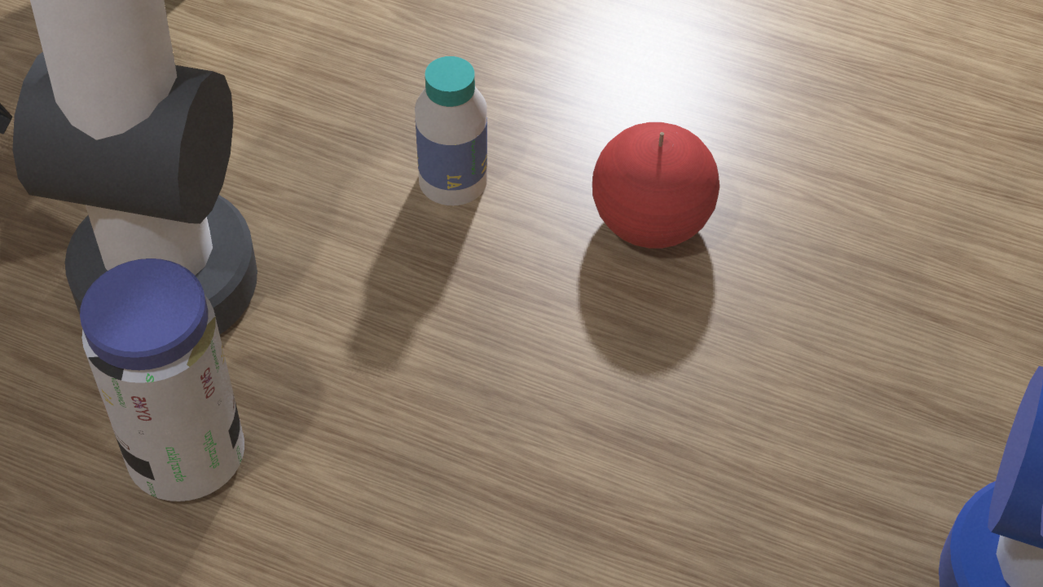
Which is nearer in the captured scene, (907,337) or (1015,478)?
(1015,478)

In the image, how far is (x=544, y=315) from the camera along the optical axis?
95.6 cm

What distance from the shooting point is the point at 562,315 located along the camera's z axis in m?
0.956

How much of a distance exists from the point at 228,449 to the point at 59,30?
9.51 inches

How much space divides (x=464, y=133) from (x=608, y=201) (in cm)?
9.7

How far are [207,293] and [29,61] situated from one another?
0.902 feet

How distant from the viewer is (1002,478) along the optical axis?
77.5cm

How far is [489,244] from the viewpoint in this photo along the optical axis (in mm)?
989

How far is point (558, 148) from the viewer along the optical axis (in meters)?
1.039

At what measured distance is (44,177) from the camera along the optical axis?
835 mm

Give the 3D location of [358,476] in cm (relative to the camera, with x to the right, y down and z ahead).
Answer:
(-9.2, 10.3, 88.6)

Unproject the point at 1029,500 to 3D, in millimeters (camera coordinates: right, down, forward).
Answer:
(235, 96, 724)

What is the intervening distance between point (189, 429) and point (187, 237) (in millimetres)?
134

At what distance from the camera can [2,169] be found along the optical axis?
1021 mm

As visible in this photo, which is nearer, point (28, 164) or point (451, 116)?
point (28, 164)

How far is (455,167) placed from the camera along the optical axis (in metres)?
0.979

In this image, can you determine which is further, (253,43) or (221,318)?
(253,43)
